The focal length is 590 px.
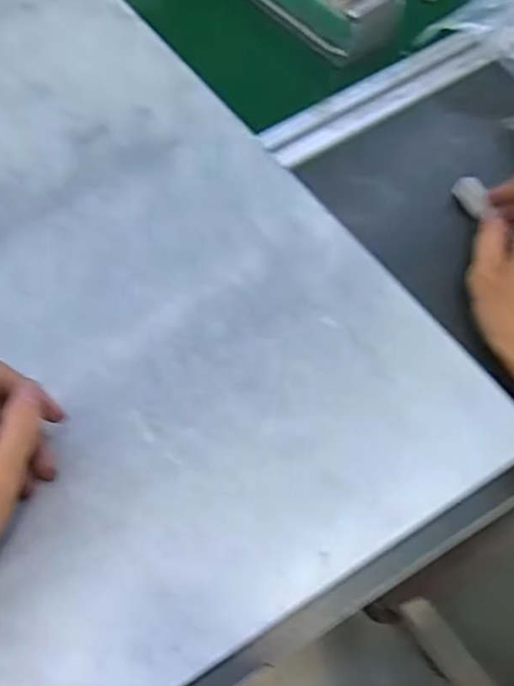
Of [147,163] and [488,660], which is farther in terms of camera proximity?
[488,660]

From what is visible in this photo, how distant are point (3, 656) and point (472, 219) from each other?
437mm

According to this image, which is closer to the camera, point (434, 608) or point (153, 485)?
point (153, 485)

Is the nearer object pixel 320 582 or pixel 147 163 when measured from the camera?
pixel 320 582

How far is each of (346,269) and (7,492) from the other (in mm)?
268

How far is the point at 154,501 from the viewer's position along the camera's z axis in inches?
13.05

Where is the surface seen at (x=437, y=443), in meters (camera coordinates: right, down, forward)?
(0.104, 0.062, 0.364)

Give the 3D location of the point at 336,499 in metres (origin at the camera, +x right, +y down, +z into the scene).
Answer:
(0.045, 0.093, 0.347)

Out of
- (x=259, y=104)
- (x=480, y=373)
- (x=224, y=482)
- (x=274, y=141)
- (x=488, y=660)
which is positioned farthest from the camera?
(x=488, y=660)

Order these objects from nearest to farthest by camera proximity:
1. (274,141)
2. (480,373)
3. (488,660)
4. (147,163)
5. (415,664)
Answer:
(480,373) → (147,163) → (274,141) → (488,660) → (415,664)

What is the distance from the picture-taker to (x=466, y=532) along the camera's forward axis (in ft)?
1.225

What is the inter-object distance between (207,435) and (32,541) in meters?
0.122

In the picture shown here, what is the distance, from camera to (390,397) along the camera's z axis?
1.250ft

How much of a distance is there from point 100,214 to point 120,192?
0.079 ft

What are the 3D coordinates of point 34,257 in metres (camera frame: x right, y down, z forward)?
(-0.159, -0.059, 0.416)

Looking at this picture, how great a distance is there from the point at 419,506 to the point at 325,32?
443mm

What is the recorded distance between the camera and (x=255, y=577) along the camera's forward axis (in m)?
0.317

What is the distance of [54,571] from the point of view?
305 millimetres

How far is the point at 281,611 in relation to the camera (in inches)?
12.14

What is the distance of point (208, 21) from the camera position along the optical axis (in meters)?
0.762

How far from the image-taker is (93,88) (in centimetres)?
50.3

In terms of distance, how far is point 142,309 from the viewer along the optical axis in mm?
399
